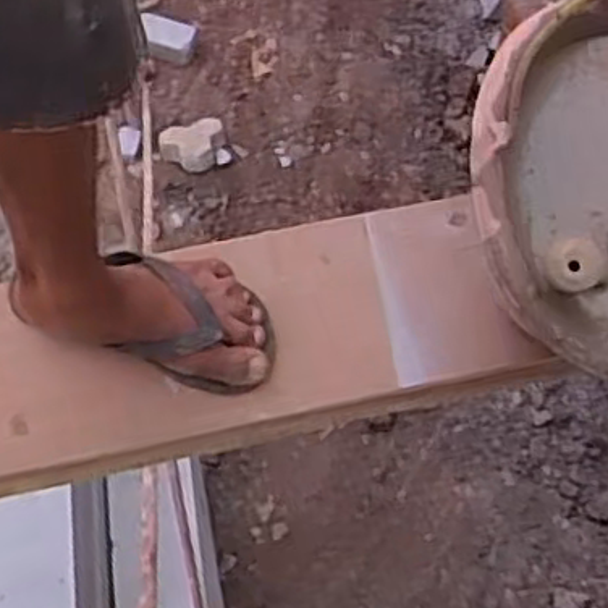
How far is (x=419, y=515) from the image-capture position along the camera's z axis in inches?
98.08

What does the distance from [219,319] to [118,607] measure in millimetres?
1442

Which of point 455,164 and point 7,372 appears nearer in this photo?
point 7,372

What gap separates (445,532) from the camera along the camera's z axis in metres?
2.46

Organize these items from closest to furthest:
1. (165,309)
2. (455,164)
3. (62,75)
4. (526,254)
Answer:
(62,75) < (526,254) < (165,309) < (455,164)

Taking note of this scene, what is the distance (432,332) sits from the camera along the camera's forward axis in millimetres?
898

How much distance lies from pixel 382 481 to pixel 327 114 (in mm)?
1012

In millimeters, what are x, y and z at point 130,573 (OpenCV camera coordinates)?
(-357, 549, 2169)

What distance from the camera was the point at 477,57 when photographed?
2810mm

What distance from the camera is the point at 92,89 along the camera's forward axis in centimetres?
60.5

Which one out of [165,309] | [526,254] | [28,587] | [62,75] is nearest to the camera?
[62,75]

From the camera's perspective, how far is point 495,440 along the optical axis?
2530 mm

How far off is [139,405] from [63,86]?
35.2 centimetres

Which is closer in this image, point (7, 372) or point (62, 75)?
point (62, 75)

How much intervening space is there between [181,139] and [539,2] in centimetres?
174.1

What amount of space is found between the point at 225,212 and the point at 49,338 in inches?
72.83

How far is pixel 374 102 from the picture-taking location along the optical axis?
2.78 metres

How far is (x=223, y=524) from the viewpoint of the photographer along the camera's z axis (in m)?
2.50

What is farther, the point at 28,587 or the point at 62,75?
the point at 28,587

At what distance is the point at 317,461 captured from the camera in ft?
8.14

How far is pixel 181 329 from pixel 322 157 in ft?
6.26

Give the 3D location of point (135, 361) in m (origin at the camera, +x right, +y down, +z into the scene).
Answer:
(-0.145, 0.047, 0.878)

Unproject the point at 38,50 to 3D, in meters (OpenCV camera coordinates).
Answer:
(-0.151, -0.144, 0.560)
